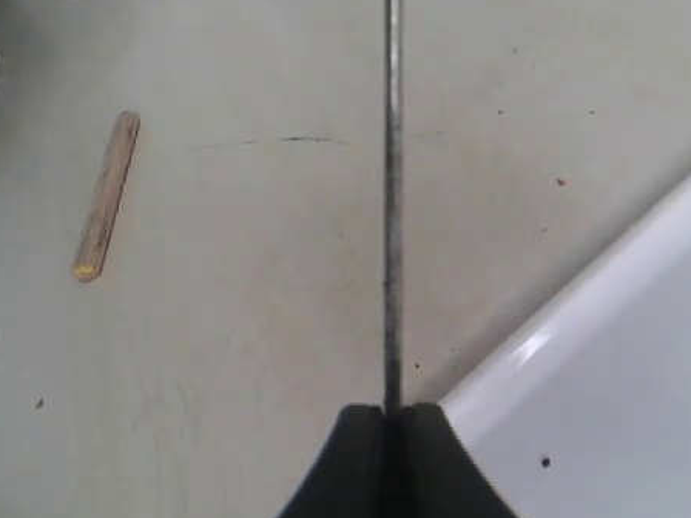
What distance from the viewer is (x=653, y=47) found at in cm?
32.9

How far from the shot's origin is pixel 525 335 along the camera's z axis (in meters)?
0.272

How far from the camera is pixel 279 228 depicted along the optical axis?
420mm

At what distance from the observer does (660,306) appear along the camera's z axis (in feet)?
0.841

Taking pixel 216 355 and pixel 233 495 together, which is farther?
pixel 216 355

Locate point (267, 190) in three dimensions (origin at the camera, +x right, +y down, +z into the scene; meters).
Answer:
(-0.046, -0.040, 0.449)

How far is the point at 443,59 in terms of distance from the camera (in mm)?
417

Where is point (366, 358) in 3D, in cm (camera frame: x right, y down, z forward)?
(0.9, 4.3, 32.7)

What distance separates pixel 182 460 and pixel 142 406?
5.4 cm

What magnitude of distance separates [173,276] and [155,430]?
0.337 ft

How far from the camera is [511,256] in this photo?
1.017 ft

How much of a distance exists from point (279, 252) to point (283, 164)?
7.1cm

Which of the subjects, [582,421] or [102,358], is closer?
[582,421]

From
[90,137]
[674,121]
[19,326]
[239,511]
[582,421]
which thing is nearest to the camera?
[582,421]

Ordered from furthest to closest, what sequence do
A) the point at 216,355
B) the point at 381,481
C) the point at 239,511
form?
the point at 216,355 → the point at 239,511 → the point at 381,481

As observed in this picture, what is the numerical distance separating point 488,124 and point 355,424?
0.281 meters

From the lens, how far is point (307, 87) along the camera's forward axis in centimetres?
48.9

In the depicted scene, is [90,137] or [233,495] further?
[90,137]

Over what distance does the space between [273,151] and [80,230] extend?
7.27 inches

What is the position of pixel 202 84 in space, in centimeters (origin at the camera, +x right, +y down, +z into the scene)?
(-10.9, -13.4, 58.7)

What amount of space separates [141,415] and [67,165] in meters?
0.326

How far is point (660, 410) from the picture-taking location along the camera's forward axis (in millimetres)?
236

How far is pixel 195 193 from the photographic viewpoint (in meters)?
0.498
